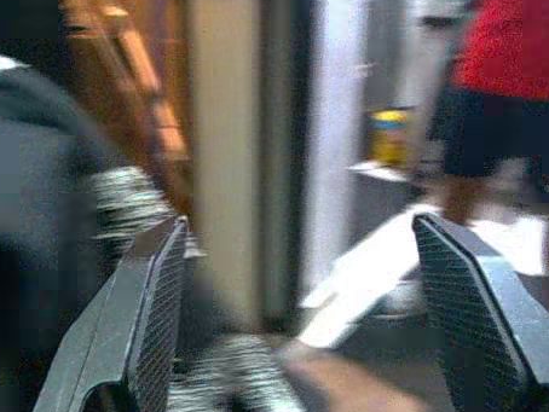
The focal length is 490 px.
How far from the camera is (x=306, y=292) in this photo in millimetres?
1172

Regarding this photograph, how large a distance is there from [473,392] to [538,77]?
3.473 feet

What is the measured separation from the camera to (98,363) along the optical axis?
71mm

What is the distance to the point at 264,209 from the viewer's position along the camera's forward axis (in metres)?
1.04

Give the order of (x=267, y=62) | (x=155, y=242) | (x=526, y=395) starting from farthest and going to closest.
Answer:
(x=267, y=62) → (x=155, y=242) → (x=526, y=395)

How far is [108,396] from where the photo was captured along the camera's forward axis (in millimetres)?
68

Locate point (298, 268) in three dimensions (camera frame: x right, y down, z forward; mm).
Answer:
(52, 142, 1128)

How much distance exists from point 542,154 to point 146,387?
3.670 feet

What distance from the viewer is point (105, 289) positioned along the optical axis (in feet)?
0.28

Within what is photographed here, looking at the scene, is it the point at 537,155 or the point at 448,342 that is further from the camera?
the point at 537,155

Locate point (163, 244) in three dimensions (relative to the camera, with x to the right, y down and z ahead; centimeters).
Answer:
(-2.1, 0.7, 9.3)

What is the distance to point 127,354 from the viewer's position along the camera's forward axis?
0.07 m

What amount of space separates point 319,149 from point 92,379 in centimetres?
104.8

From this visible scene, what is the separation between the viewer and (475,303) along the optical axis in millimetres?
84

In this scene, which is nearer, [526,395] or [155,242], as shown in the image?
[526,395]

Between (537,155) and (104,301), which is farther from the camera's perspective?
(537,155)

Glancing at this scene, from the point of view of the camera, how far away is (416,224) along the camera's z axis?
11.3 cm

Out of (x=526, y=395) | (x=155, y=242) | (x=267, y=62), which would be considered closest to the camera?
(x=526, y=395)

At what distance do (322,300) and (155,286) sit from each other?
46.74 inches

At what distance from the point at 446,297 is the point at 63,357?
0.07 metres

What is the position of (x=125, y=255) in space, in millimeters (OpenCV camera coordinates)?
(-29, 10, 94)

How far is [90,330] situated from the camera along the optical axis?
7.7cm
